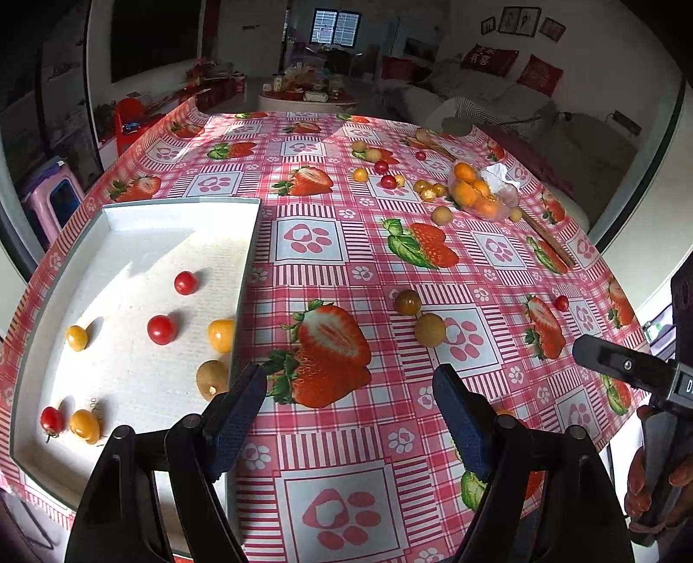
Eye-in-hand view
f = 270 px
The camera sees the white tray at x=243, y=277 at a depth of 0.183 metres.
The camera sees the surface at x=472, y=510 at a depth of 0.129 metres.
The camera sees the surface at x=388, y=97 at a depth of 2.509 metres.
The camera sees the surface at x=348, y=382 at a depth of 0.183 metres.
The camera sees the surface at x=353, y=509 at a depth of 0.128 metres.
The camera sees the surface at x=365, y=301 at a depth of 0.230 metres.
